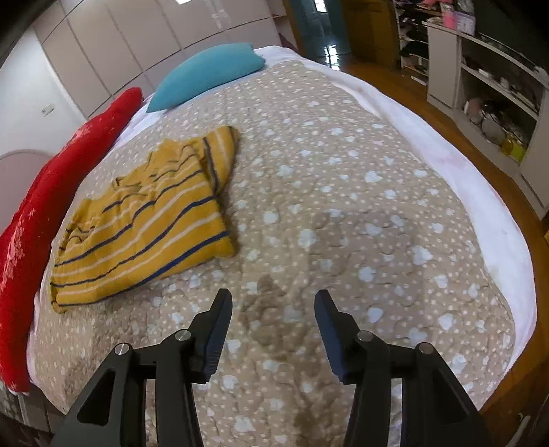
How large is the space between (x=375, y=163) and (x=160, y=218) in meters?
0.24

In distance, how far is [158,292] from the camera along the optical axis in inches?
7.75

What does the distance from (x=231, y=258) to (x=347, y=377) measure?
15.3cm

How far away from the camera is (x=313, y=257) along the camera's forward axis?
172 millimetres

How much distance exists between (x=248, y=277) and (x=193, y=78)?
27.45 inches

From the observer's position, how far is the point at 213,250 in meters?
0.18

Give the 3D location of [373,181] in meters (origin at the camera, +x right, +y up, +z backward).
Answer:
(0.100, 0.043, -0.198)

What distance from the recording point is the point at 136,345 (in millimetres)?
165

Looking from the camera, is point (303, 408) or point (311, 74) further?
point (311, 74)

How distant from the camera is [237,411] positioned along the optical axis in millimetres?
116

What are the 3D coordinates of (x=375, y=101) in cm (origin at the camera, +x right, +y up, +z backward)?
(16.3, 20.0, -28.0)

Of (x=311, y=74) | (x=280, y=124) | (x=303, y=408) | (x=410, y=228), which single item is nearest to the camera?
(x=303, y=408)

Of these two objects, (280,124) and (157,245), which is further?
(280,124)

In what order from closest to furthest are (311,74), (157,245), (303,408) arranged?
(303,408) < (157,245) < (311,74)

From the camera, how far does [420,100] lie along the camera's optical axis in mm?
1203

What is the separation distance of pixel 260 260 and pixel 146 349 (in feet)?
0.42

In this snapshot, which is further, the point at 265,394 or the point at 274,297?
the point at 274,297

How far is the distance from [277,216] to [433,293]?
156mm

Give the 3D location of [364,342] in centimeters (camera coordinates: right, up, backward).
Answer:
(3.4, -4.4, -6.7)

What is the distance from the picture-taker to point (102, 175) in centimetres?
47.5

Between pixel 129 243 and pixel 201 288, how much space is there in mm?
117

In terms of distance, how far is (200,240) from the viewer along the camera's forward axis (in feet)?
0.61

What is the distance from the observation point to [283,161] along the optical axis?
0.826 ft
